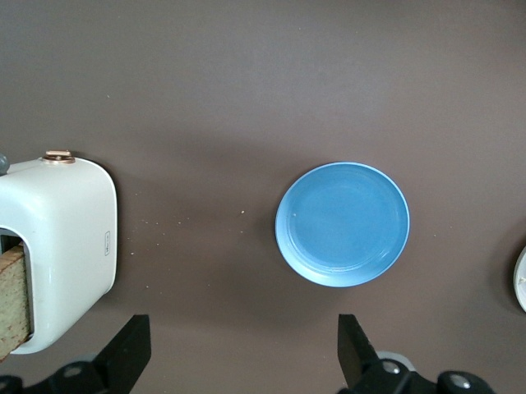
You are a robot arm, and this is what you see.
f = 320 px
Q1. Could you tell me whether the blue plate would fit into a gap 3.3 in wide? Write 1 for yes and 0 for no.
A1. 0

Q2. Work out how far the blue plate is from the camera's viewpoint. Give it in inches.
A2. 19.3 in

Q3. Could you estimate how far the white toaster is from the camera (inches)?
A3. 14.4 in

